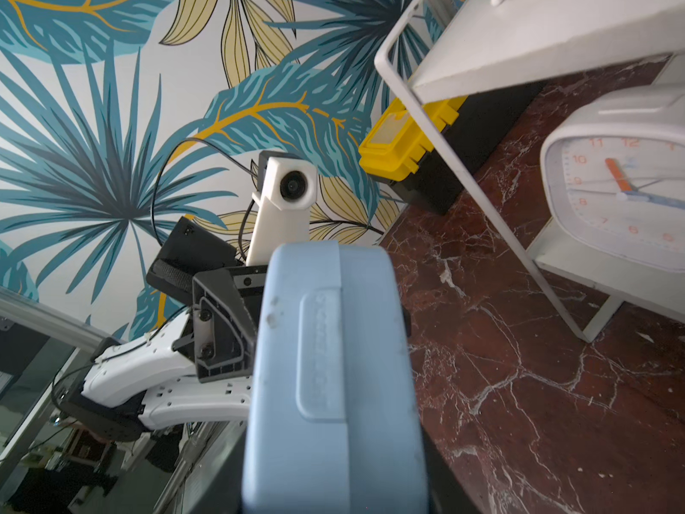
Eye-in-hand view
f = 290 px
- alignment offset from the gripper axis to the clock @ (645, 159): Right: 16.5 centimeters and up: 6.1 centimeters
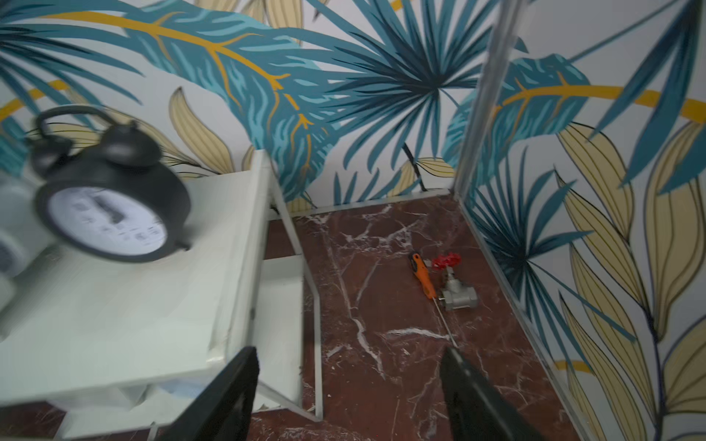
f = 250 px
- alignment offset from the gripper axis to the clock @ (111, 201): Left: 18.0 centimeters and up: 1.4 centimeters
